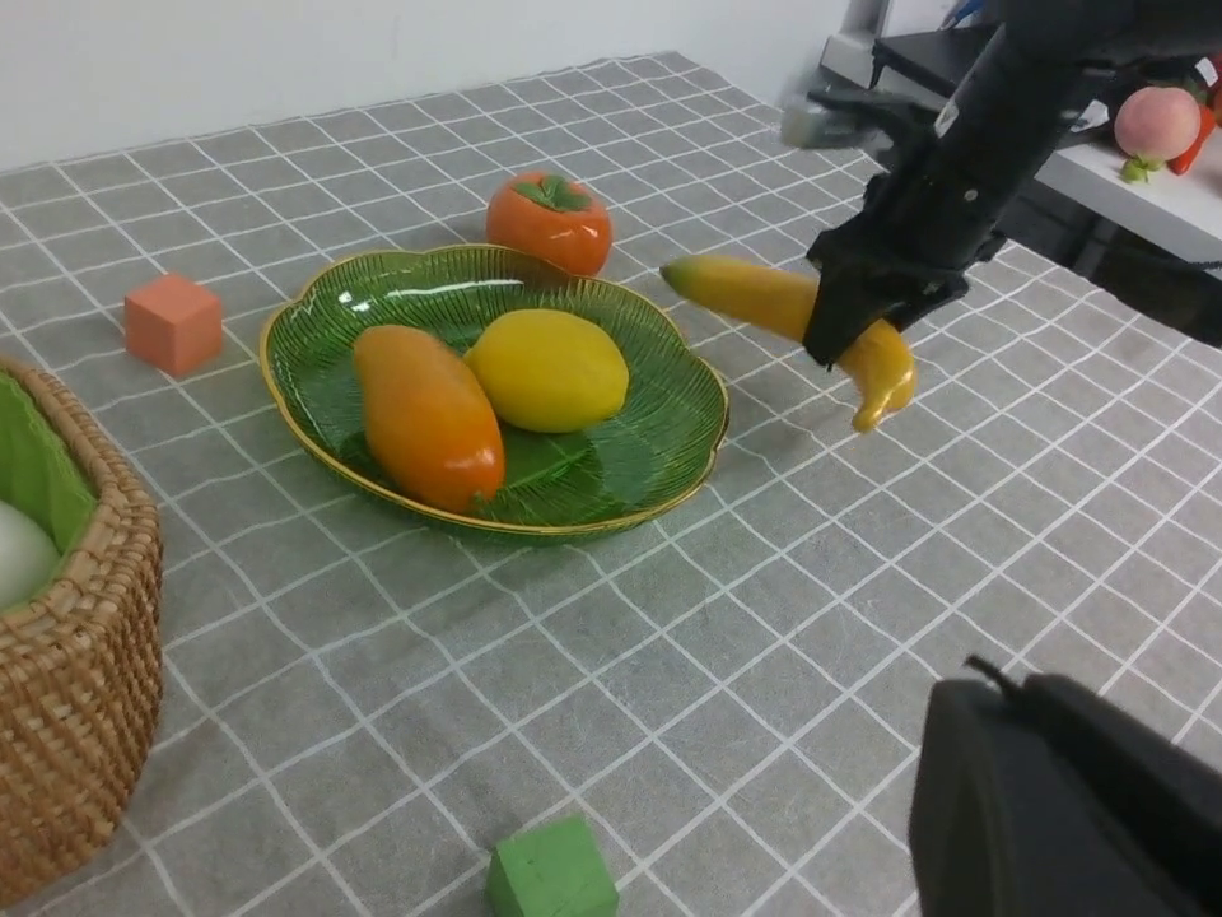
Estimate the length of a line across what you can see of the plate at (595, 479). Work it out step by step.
Physical size: about 25.6 cm
Edge pixels: (269, 320), (711, 465)
Size in the image = sqrt((711 - 269)^2 + (465 - 320)^2) = 465 px
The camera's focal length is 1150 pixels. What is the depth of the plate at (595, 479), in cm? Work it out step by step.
Distance = focal length * physical size / size in the image = 1150 * 25.6 / 465 = 63.3 cm
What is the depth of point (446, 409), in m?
0.573
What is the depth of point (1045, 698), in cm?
10.8
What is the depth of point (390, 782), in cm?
47.1
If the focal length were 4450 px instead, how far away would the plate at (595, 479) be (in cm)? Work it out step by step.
Distance = focal length * physical size / size in the image = 4450 * 25.6 / 465 = 245.0 cm
